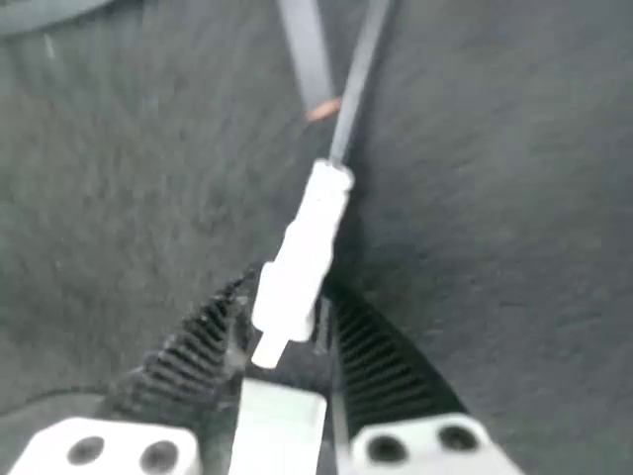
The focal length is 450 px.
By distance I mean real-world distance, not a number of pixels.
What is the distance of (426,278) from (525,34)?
61 millimetres

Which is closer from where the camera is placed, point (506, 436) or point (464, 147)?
point (464, 147)

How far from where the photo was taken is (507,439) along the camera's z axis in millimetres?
151

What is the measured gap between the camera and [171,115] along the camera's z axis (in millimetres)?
101

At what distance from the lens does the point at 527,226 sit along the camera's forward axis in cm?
10.9

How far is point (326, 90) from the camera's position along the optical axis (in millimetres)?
96

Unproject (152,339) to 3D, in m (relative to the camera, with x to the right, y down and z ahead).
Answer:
(-0.049, 0.034, 0.138)

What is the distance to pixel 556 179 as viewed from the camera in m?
0.10

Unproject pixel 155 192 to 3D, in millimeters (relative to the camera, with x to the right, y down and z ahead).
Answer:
(-39, -10, 112)

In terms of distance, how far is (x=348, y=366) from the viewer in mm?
96

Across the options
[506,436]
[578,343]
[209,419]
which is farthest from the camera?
[506,436]

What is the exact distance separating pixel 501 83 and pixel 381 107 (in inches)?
0.98

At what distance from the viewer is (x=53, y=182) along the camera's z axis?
112 millimetres

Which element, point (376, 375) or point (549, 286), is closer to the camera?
point (376, 375)

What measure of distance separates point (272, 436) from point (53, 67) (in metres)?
0.11

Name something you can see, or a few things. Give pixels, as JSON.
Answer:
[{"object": "white plug", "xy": [301, 242]}]

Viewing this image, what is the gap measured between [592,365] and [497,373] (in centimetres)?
2.7

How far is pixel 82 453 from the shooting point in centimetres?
7.5
